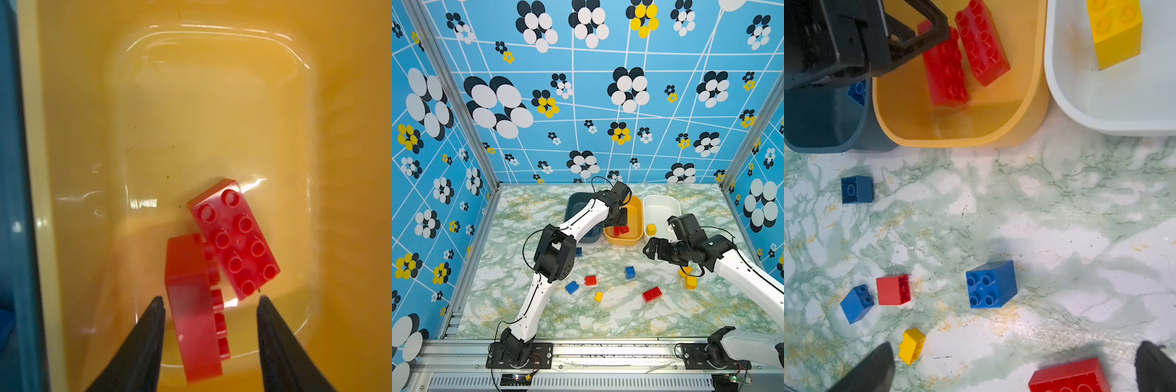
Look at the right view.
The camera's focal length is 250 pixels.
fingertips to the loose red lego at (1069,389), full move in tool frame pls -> right by 48 mm, down by 129 mm, forward by 63 mm
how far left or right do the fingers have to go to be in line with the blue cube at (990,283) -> left by 17 mm
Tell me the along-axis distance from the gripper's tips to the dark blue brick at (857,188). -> 229 mm
